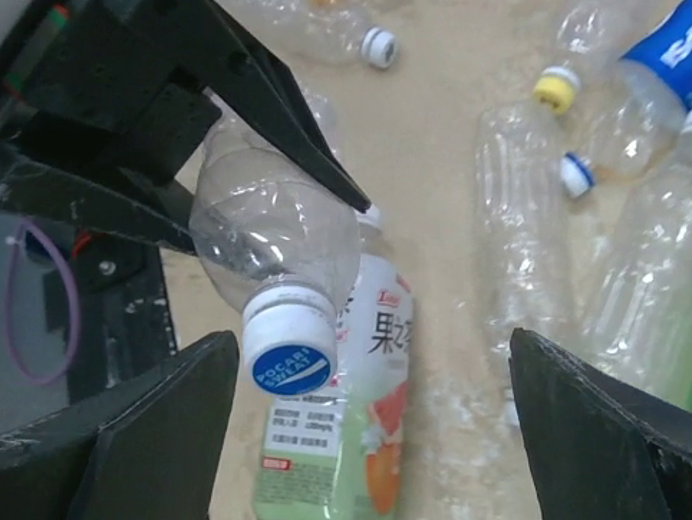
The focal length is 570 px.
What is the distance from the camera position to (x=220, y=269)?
0.20 meters

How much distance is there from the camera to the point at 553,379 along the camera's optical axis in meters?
0.11

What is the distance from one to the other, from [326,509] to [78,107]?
0.24 m

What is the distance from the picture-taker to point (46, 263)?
575 mm

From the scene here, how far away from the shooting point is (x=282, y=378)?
6.96 inches

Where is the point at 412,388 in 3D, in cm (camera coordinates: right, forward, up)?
(4.8, 40.3, -9.3)

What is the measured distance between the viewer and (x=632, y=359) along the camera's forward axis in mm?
309

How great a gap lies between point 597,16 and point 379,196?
20.9 cm

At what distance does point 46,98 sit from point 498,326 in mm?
277

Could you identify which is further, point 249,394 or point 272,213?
point 249,394

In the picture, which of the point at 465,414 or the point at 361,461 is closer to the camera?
the point at 361,461

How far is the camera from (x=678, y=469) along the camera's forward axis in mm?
62

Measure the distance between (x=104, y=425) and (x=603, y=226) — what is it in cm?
38.3

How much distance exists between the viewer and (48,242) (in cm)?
57.0

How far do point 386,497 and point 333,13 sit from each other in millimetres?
423

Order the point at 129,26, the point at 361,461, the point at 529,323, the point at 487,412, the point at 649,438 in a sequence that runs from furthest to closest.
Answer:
the point at 487,412, the point at 529,323, the point at 361,461, the point at 129,26, the point at 649,438

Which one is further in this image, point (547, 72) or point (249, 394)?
point (249, 394)

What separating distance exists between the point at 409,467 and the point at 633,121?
11.45 inches

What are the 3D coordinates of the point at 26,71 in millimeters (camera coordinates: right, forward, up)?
(-94, 172, 56)

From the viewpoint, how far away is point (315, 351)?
0.563ft

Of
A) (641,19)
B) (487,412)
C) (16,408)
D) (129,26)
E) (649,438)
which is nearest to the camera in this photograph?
(649,438)

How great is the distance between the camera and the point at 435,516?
14.39 inches

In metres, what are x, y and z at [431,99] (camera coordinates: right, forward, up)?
(0.075, 0.491, 0.139)
